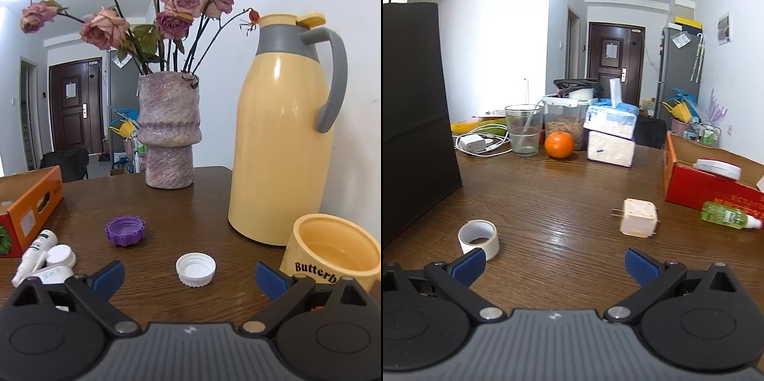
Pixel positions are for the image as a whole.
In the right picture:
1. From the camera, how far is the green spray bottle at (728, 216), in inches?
Around 10.6 in.
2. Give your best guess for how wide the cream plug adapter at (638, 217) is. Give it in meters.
Something like 0.049 m.
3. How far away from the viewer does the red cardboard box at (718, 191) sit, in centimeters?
I'd estimate 28.7 cm.
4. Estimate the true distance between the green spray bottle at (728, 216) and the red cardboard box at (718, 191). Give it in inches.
I'd say 1.8 in.
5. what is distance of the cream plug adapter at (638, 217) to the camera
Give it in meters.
Its depth is about 0.255 m.
